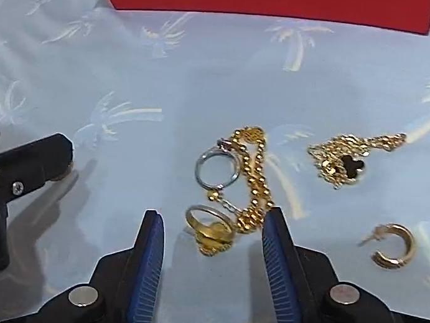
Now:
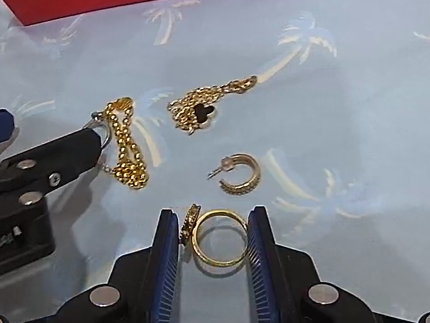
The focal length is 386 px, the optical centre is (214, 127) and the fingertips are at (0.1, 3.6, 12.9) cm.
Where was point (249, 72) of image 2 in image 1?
[397, 128]
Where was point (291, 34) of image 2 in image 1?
out of view
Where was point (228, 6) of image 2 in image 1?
[360, 44]
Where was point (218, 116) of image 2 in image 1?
[366, 173]
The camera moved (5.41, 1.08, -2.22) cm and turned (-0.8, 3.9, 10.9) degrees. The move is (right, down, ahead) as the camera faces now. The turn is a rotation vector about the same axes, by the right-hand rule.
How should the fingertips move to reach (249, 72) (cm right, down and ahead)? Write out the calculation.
In image 1: (397, 128)
Lens distortion: too large to triangulate
Estimated depth: about 19.6 cm
Right of the camera = (x - centre x) * depth / focal length = (249 - 214) * 19.6 / 386 = 1.8 cm
Down from the camera = (y - centre y) * depth / focal length = (72 - 127) * 19.6 / 386 = -2.8 cm
Offset = (right, down, depth) - fingertips = (1.8, -2.8, 19.6) - (0.1, 3.6, 12.9) = (1.7, -6.4, 6.7) cm
Would closing now pinch that exact spot? no
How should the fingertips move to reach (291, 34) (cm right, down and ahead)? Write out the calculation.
In image 1: out of view, so can't triangulate
Estimated depth: about 20.7 cm
Right of the camera: about 4.3 cm
Down from the camera: about -5.1 cm
Offset = (right, down, depth) - fingertips = (4.3, -5.1, 20.7) - (0.1, 3.6, 12.9) = (4.2, -8.7, 7.8) cm
Would closing now pinch that exact spot? no
